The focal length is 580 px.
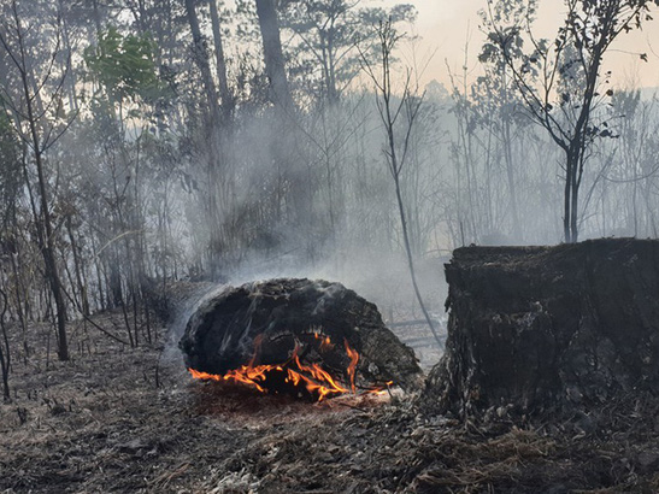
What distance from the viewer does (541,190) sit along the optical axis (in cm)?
2805

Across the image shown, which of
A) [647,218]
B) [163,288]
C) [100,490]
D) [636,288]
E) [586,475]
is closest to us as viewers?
[586,475]

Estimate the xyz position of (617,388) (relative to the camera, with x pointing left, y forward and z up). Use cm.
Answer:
(-138, 270, -68)

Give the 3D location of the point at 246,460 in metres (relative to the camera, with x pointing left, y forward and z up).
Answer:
(0.46, 3.20, -1.18)

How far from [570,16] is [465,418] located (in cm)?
423

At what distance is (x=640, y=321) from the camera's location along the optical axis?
9.06 ft

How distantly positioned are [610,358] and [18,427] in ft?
13.7

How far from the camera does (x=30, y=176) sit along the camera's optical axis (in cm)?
1408

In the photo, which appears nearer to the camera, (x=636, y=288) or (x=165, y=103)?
(x=636, y=288)

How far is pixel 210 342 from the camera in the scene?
17.9ft

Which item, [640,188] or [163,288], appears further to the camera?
[640,188]

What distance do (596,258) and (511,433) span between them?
975 millimetres

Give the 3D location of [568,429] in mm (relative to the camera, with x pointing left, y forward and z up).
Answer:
(-1108, 2624, -848)

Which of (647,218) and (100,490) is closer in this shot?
(100,490)

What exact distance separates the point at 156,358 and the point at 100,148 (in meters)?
11.2

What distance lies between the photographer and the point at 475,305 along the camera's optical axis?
3.04 m

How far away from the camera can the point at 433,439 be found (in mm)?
2801

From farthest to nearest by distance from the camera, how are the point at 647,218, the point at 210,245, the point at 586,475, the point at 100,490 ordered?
the point at 647,218 → the point at 210,245 → the point at 100,490 → the point at 586,475

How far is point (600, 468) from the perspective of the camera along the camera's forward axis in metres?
2.37

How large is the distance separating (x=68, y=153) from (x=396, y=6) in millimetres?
13392

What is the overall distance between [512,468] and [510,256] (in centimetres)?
122

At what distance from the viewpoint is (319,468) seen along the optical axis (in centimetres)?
290

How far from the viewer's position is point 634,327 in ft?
9.09
